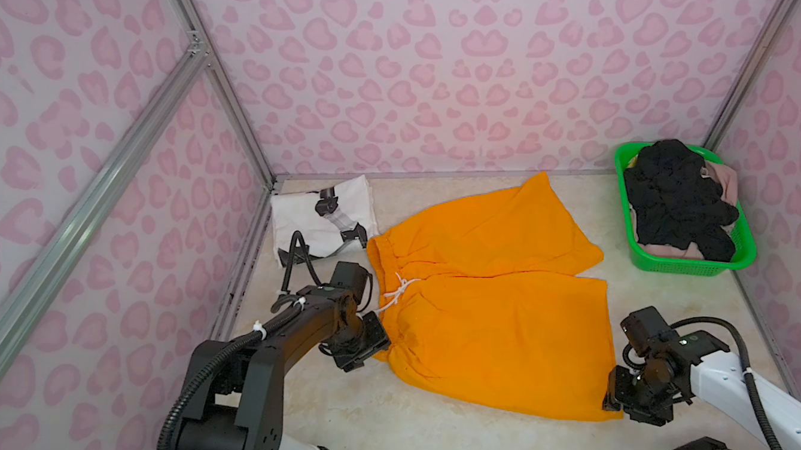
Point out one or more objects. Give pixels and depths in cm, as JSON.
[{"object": "pink beige garment", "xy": [727, 178], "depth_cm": 105.5}, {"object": "black garment in basket", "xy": [676, 205], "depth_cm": 102.0}]
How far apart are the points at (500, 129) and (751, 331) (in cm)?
72.3
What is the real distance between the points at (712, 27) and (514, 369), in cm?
83.0
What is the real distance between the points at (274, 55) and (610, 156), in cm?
87.1
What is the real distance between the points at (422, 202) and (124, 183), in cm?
63.7
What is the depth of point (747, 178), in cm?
105.9
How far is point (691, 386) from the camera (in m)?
0.597
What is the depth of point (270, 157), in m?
1.218
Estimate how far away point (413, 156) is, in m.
1.227
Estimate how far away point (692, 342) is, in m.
0.625
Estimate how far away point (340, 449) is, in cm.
80.3
